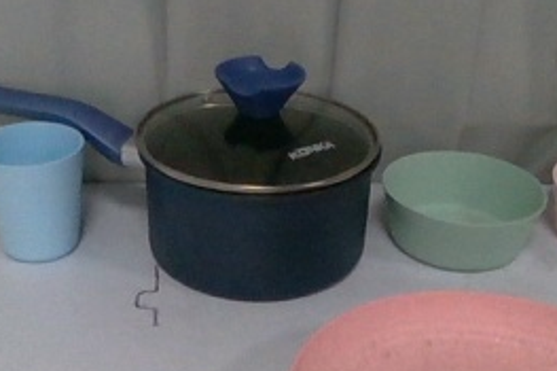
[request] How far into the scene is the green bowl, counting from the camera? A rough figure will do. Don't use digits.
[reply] sixty-eight centimetres
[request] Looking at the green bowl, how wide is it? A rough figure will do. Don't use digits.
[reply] eleven centimetres
